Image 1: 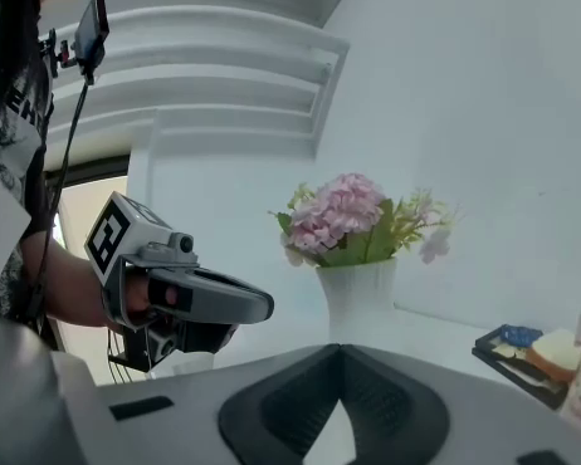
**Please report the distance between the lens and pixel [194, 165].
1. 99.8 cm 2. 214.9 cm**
1.

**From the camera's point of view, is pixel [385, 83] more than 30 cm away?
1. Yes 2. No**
1.

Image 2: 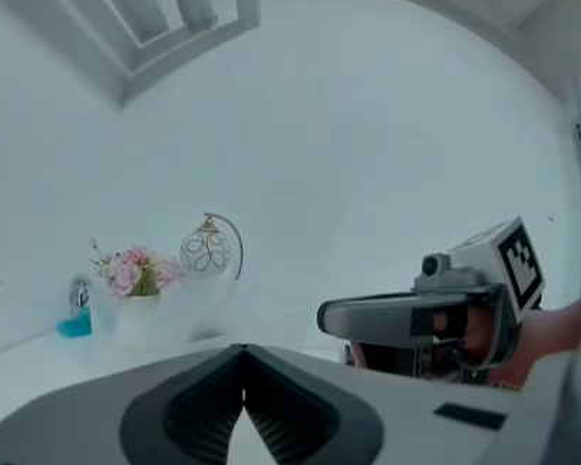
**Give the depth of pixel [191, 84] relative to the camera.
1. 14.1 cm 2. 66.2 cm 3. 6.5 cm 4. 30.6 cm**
2.

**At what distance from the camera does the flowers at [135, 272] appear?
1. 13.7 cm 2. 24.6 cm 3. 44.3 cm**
2.

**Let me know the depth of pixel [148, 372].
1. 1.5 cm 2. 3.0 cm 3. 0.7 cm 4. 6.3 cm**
4.

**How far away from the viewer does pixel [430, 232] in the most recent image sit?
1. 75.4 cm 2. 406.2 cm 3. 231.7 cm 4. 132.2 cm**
1.

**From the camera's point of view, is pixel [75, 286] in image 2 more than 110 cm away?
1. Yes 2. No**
2.

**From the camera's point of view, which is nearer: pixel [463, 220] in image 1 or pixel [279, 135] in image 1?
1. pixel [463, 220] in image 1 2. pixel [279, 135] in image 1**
1.

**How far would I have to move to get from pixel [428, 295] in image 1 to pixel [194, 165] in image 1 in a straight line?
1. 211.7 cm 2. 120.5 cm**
2.

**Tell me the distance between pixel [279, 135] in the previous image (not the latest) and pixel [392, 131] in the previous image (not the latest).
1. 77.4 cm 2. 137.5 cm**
1.

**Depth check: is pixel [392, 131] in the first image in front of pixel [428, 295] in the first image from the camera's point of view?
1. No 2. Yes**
1.

